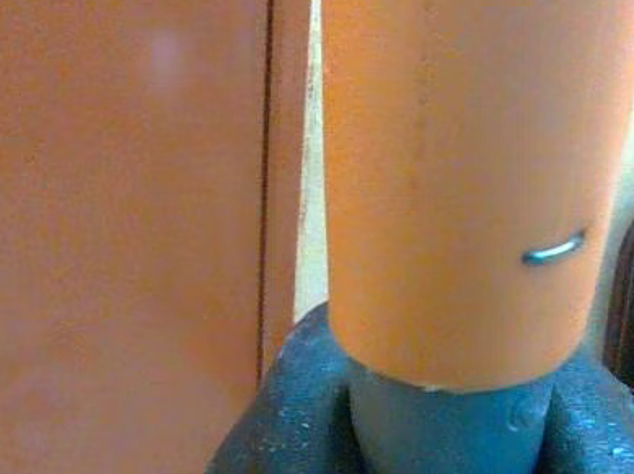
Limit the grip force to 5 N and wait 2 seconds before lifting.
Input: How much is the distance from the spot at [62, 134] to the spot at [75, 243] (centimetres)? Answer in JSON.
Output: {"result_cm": 11.3}
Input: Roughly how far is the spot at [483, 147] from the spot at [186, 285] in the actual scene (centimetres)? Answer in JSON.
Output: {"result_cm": 69.9}
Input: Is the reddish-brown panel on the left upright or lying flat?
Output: Upright
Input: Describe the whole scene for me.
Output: A smooth orange tube or rolled sheet fills much of the right side, with a dark grey, rounded part below it. A reddish-brown panel, perhaps a door or cupboard, takes up the left side. A narrow strip of pale background shows between them.
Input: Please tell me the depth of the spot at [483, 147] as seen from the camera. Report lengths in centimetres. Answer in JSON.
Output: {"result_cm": 5.4}
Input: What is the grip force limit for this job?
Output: The grip force limit is 5 N.
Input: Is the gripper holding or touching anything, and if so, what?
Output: Possibly an orange cylinder; contact isn't clear
